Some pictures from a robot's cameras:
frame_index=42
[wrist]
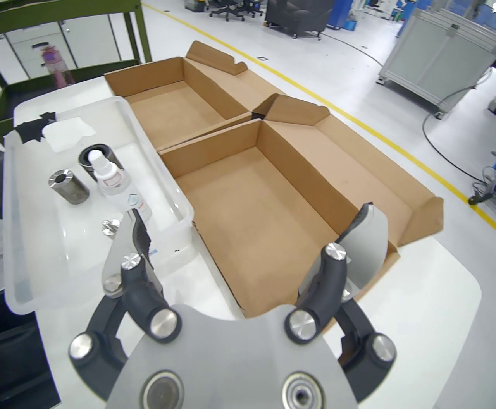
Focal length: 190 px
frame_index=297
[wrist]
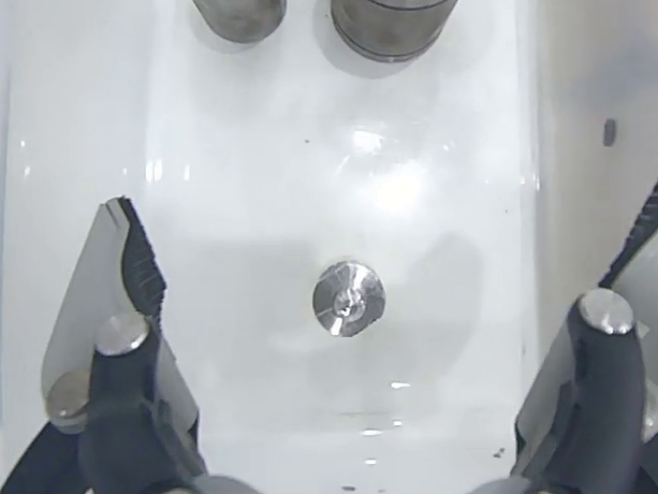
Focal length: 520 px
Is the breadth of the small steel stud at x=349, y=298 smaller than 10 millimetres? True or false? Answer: False.
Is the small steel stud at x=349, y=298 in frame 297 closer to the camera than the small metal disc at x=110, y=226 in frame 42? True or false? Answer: True.
